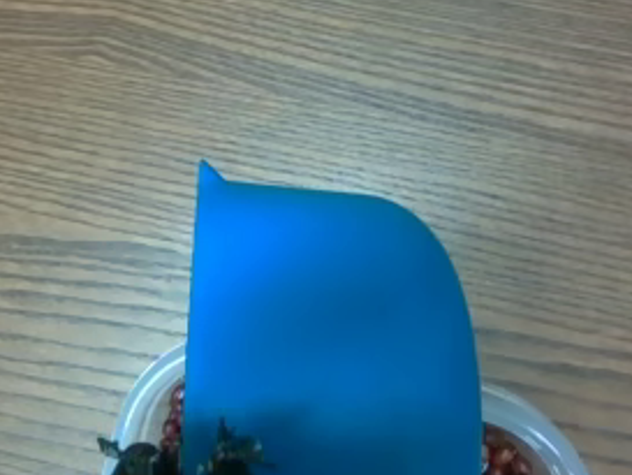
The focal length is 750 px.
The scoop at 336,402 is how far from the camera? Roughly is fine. 0.10 m
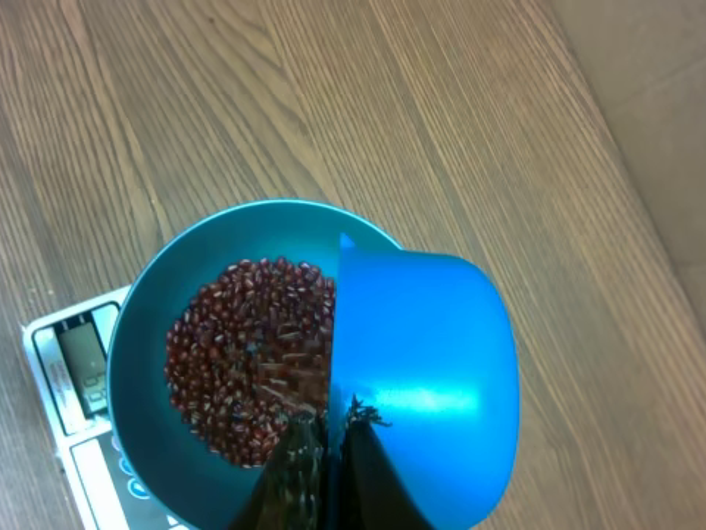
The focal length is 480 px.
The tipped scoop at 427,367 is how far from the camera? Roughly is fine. 0.10 m
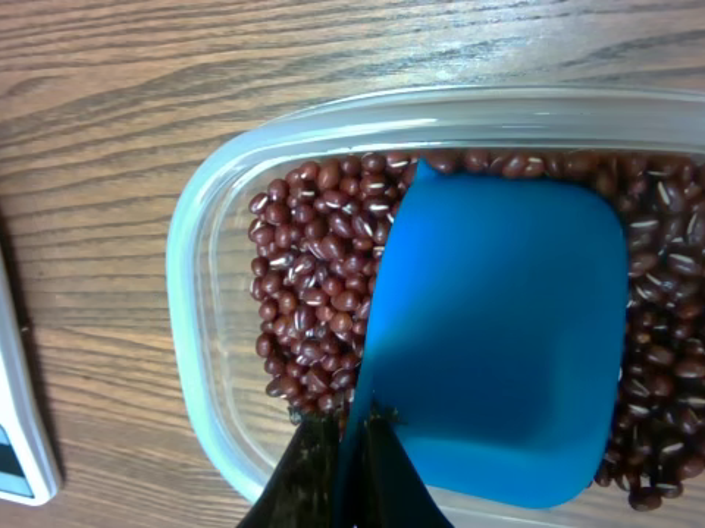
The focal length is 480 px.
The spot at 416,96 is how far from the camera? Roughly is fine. 0.17 m
